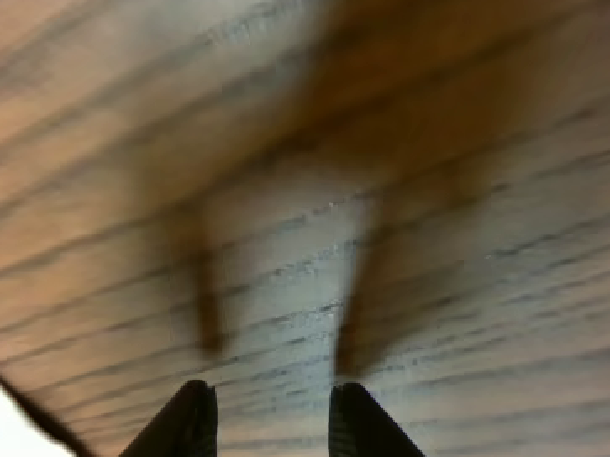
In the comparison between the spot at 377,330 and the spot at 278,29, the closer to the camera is the spot at 278,29.
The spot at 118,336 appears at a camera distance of 10.1 centimeters.
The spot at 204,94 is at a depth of 7.5 centimeters.
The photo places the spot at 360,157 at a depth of 7.9 centimeters.
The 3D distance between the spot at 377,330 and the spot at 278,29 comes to 5.2 centimeters.
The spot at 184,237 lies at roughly 8.8 centimeters from the camera.
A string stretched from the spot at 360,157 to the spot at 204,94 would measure 2.4 centimeters.
